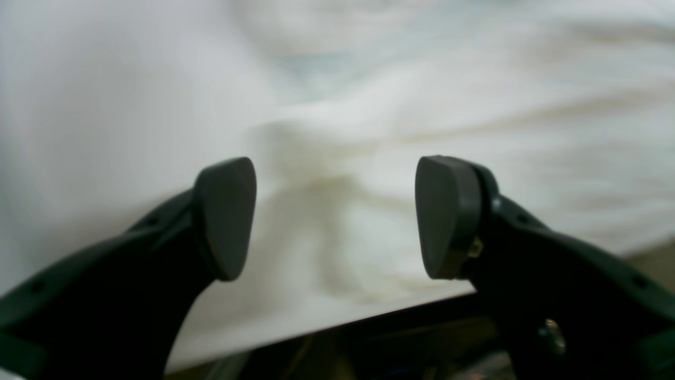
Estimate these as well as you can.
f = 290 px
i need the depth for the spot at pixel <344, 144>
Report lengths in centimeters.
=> 20.1 cm.
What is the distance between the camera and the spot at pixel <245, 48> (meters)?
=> 0.201 m, roughly.
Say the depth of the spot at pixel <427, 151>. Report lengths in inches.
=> 7.4 in from the camera.
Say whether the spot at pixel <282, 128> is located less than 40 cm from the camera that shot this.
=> yes
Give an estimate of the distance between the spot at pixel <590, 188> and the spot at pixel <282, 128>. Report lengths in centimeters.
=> roughly 20.1 cm
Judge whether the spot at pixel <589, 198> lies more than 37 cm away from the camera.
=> no
